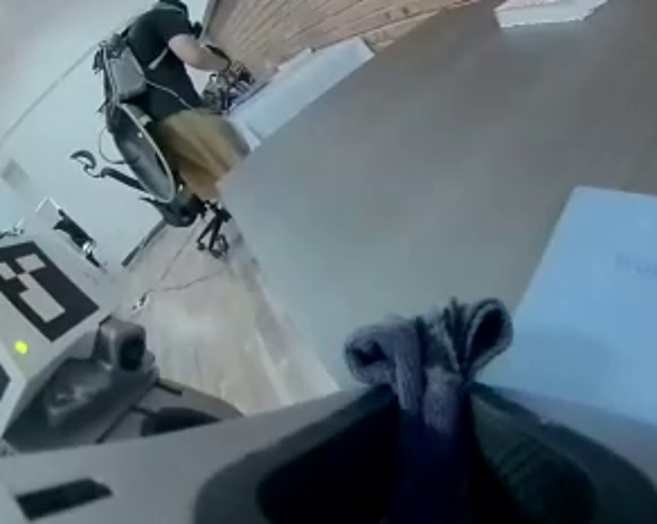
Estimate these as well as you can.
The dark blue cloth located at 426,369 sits 9.9 centimeters from the camera.
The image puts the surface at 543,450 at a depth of 5.9 centimeters.
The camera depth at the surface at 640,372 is 10.1 centimeters.
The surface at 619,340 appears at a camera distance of 11.4 centimeters.
